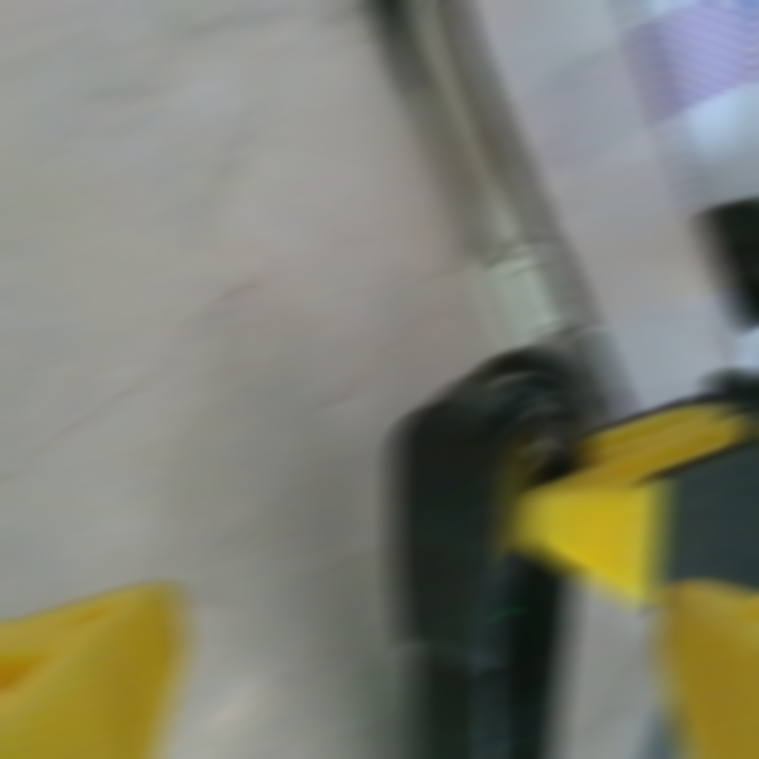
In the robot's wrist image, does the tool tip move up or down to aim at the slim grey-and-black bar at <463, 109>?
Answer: up
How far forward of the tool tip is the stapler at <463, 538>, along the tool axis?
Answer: about 1.6 in
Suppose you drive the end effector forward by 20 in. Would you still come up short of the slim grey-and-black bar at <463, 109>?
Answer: nope
